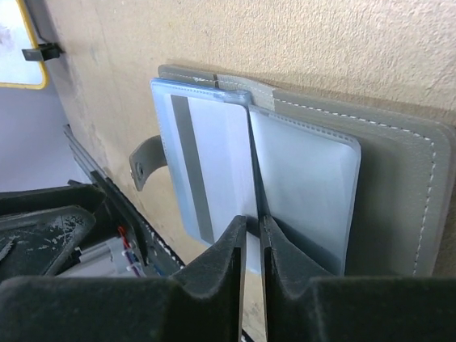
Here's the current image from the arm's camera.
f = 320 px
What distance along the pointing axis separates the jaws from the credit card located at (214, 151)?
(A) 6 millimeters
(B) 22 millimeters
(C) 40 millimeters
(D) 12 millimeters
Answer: (B) 22 millimeters
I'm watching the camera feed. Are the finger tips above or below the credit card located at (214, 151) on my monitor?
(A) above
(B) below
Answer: (B) below
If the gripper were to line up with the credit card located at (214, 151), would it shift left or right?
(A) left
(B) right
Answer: (A) left
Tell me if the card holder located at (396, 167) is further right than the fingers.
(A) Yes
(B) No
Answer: (A) Yes
